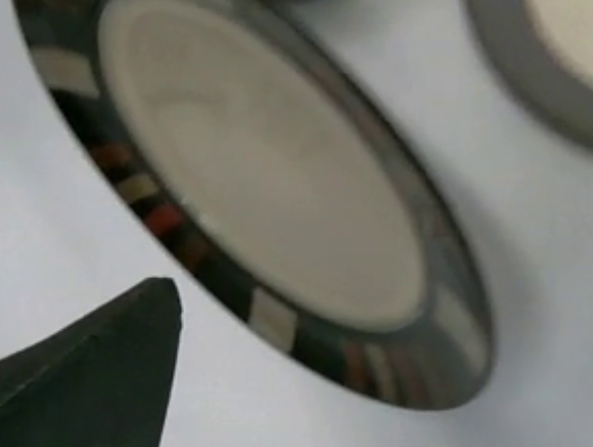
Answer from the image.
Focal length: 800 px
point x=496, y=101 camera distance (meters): 0.36
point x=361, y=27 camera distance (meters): 0.41
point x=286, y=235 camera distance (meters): 0.31
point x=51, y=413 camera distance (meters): 0.10
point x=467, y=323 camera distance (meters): 0.26
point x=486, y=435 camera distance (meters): 0.32
